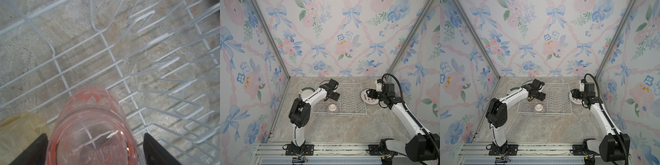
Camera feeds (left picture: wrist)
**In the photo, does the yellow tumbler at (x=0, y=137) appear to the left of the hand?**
yes

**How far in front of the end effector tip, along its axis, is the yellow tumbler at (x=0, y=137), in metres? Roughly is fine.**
0.01

